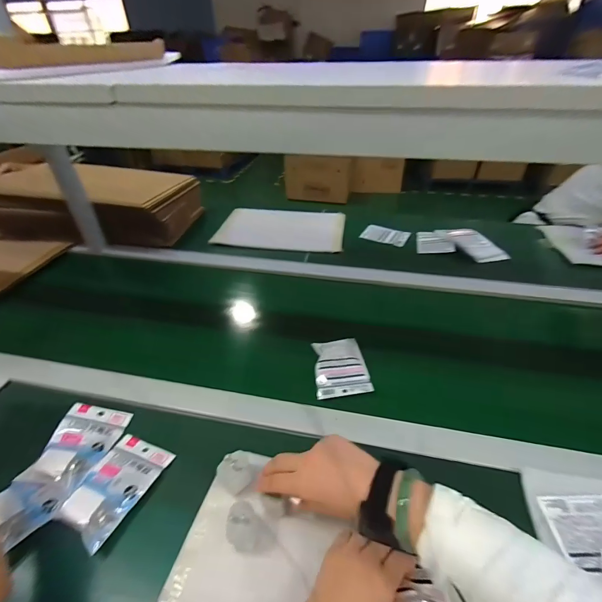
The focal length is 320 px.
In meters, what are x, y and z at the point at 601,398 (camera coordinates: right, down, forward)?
(0.821, 0.268, 0.871)

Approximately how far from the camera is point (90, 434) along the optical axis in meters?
0.51

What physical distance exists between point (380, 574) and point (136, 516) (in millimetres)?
321

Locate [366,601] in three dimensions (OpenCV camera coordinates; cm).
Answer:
(6.4, 29.4, 31.2)

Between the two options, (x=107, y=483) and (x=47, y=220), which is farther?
(x=47, y=220)

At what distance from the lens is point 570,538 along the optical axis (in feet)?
1.26

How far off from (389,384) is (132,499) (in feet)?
3.40

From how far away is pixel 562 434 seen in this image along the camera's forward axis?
94.1cm

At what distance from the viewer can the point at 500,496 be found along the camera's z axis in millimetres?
461

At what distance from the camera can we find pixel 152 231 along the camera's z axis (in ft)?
3.02

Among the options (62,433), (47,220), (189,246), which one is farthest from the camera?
(47,220)

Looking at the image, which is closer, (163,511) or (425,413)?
(163,511)

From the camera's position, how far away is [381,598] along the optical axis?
0.31 metres

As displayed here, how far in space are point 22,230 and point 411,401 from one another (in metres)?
1.52

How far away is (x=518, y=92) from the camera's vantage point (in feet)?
3.35

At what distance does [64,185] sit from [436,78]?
4.042ft

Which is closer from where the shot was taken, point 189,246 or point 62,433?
point 62,433

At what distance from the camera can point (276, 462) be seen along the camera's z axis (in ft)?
1.22

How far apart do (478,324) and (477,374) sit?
0.581 ft

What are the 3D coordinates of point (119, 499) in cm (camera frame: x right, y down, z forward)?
(-24.2, 26.6, 42.6)

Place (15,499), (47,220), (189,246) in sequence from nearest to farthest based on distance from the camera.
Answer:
(15,499) < (189,246) < (47,220)

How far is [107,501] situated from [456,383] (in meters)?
1.10

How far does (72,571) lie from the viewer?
0.39 meters
